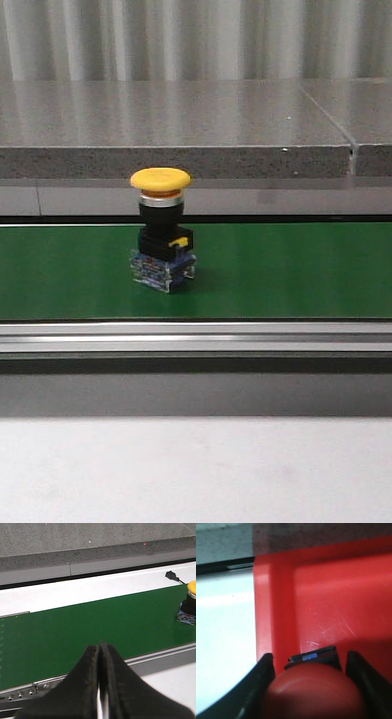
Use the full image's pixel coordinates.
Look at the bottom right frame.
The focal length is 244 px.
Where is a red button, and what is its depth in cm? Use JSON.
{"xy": [313, 695], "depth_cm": 8.1}
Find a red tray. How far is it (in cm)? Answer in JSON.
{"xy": [376, 600], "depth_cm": 19.3}
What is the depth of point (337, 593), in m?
0.198
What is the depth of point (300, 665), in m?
0.090
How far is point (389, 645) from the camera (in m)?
0.186
